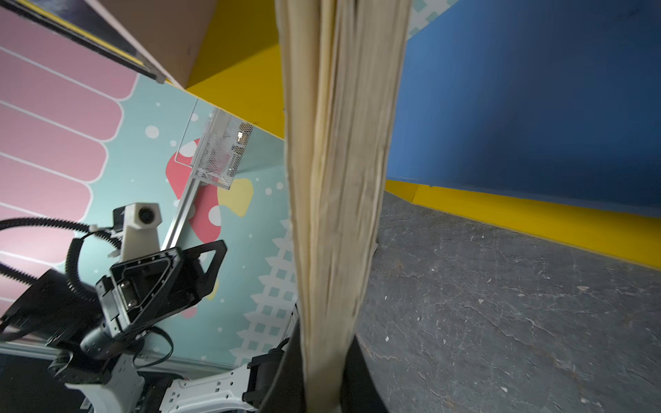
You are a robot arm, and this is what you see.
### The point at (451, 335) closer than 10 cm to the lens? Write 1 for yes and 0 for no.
0

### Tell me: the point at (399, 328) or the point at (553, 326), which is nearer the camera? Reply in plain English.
That's the point at (553, 326).

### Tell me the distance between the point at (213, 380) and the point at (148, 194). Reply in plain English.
My estimate is 46.2 cm.

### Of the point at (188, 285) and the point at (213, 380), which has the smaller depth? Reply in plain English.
Pretty sure it's the point at (188, 285).

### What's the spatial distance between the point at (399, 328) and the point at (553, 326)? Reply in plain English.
It's about 19.5 cm.

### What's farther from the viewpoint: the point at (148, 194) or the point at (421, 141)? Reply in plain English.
The point at (148, 194) is deeper.

